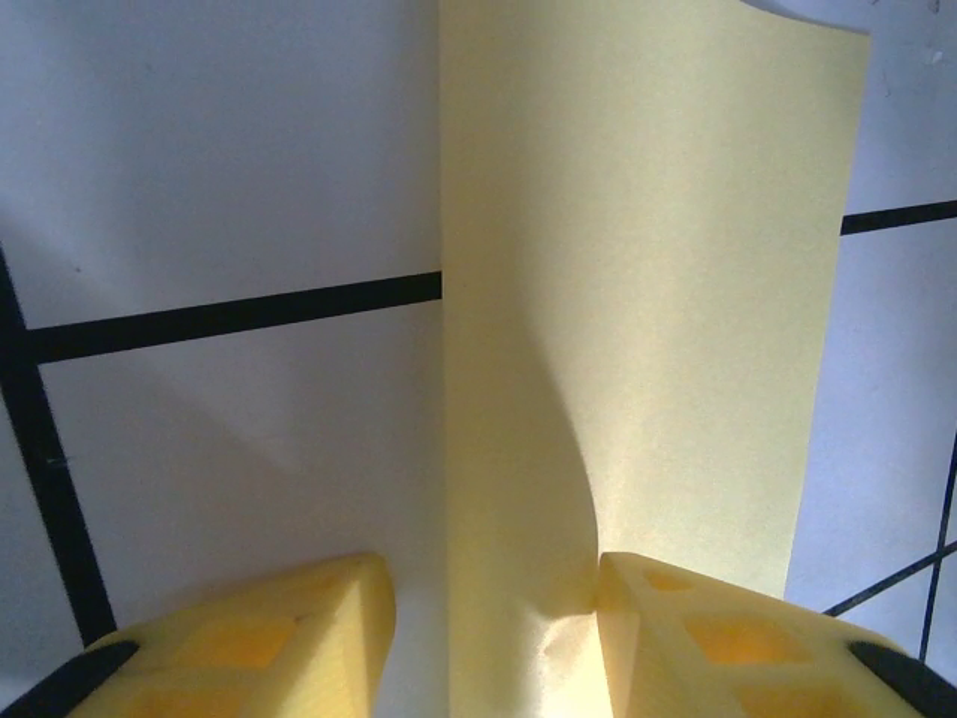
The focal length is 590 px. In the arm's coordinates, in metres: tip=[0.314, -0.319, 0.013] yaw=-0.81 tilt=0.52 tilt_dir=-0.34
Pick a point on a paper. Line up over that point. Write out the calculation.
Paper: at (643, 299)
Where the gripper would land: (476, 569)
Gap right in the image ~ 0.030 m
Gap up in the image ~ 0.042 m
Image right, in the arm's axes = (cos(yaw), sin(yaw)) = (cos(-0.81), sin(-0.81)) = (0.689, -0.724)
Image up, in the arm's axes = (-sin(yaw), cos(yaw)) = (0.724, 0.689)
Move = gap right * image right + gap up * image up = 0.030 * (0.689, -0.724) + 0.042 * (0.724, 0.689) = (0.051, 0.007) m
New position = tip + move = (0.314, -0.319) + (0.051, 0.007) = (0.365, -0.312) m
Length of the move = sqrt(0.051**2 + 0.007**2) = 0.051 m
Lined up to begin with (within 0.02 m)? 0.051 >= 0.02, so no
